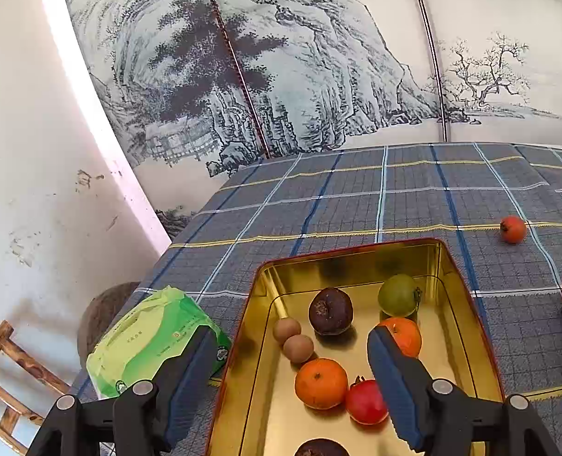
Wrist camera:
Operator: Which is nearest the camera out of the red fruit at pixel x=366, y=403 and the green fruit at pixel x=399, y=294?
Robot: red fruit
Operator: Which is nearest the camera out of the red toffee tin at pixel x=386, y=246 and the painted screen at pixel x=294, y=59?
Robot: red toffee tin
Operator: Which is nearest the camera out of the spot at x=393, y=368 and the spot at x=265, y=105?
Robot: spot at x=393, y=368
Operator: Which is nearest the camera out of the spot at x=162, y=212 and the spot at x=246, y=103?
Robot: spot at x=246, y=103
